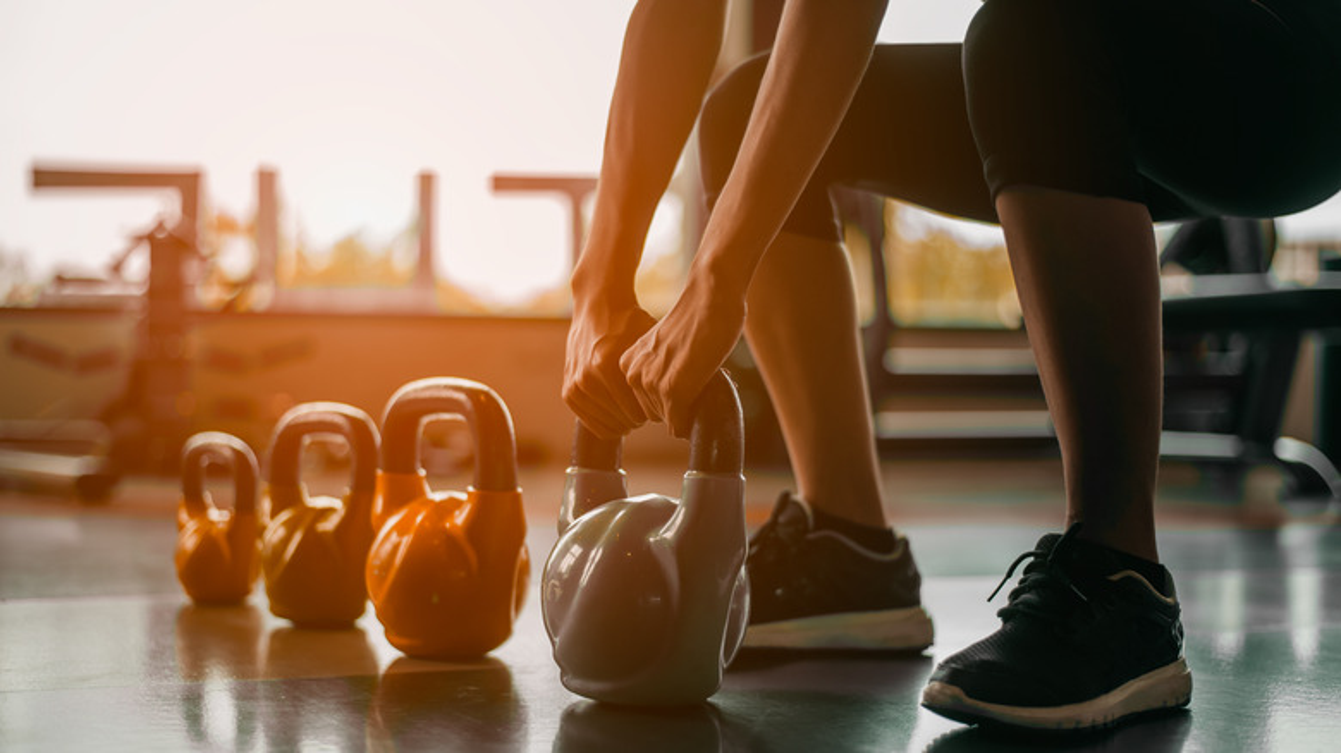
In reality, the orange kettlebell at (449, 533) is 0.14m wide.
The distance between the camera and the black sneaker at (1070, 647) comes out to 1.52m.
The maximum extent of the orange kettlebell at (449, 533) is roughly 0.27m.
